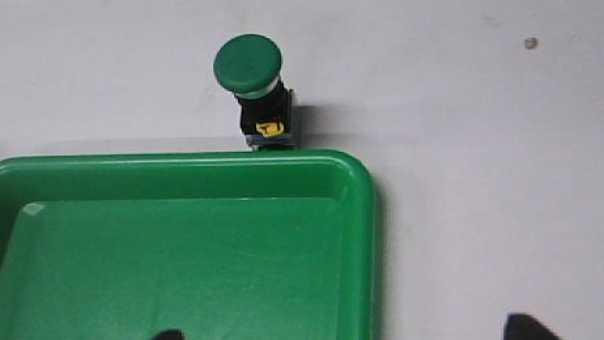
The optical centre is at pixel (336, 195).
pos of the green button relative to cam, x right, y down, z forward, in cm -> (-4.7, -7.3, 35.0)
